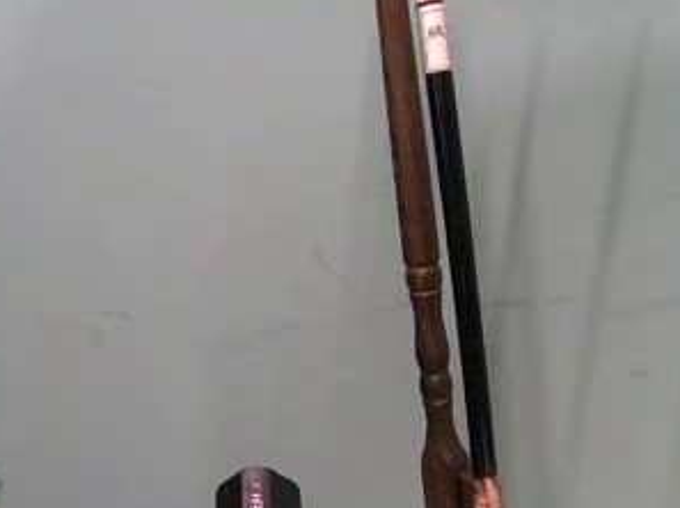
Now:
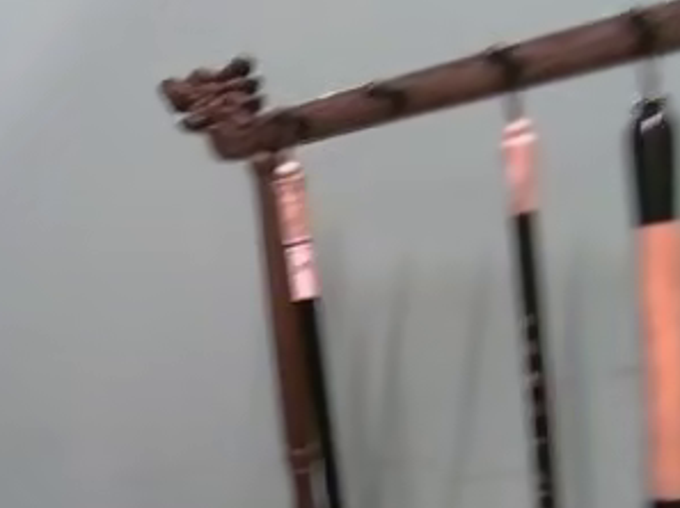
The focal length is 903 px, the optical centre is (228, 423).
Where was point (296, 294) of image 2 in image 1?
[427, 65]
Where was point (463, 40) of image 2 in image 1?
out of view
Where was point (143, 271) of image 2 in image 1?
[226, 104]
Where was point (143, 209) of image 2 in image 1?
[225, 30]
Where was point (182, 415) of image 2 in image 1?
[272, 266]
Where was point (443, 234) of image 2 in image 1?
[586, 21]
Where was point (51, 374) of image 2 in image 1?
[126, 232]
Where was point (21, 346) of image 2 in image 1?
[92, 204]
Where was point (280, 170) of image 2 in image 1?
out of view
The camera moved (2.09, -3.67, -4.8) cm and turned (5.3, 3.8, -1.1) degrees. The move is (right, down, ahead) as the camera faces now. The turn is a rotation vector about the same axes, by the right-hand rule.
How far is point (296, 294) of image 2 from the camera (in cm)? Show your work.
In image 1: (427, 65)
Lens distortion: small
With the camera's turn undone = (427, 65) rotated by (-5.3, -3.8, 1.1) degrees = (366, 165)
Shift in y = 165 - 294 = -129 px
Pixels from centre = 165 - 423 = -258 px
Depth = (focal length × move down - pixels from centre × move ahead) / shift = (903 × (-3.67) - (-258) × (-4.8)) / (-129) = (-3314.01 - 1238.4) / (-129) = -4552.41 / (-129) = 35.3 cm
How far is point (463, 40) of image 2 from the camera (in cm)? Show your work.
In image 1: out of view, so can't triangulate
Depth ≈ 41.0 cm
